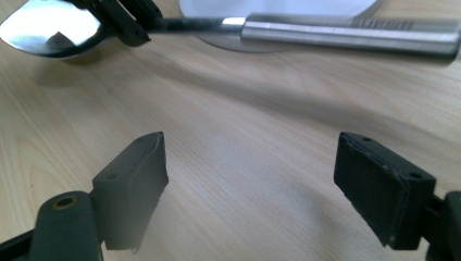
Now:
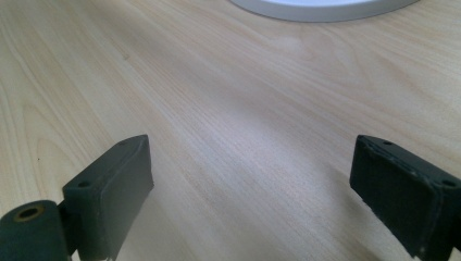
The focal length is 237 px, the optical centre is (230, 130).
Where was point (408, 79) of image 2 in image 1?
[343, 95]
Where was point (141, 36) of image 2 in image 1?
[123, 71]
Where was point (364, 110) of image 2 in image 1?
[309, 122]
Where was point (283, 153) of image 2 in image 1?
[243, 163]
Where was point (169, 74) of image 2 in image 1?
[147, 103]
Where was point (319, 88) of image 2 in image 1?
[272, 107]
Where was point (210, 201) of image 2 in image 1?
[183, 208]
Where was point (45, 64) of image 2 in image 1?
[36, 101]
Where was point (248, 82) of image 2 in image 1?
[214, 105]
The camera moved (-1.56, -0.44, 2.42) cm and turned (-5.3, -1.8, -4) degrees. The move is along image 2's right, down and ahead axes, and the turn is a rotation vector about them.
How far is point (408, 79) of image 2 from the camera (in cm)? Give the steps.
Match in image 1: (343, 95)
Lens distortion: small
Corrected for the turn = (343, 95) rotated by (5.3, 1.8, 4) degrees = (357, 80)
Disparity in x = 357 − 408 = -51 px
Pixels from centre = 357 − 230 = 127 px
Depth = (focal length × move right − pixels from centre × move ahead) / disparity = (237 × (-1.56) − 127 × 2.42) / (-51) = (-369.72 − 307.34) / (-51) = -677.06 / (-51) = 13.3 cm
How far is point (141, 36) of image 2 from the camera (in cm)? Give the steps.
Match in image 1: (123, 71)
Lens distortion: small
Corrected for the turn = (123, 71) rotated by (5.3, 1.8, 4) degrees = (134, 41)
Disparity in x = 134 − 141 = -7 px, too small to triangulate
Estimated depth ≈ 19.1 cm
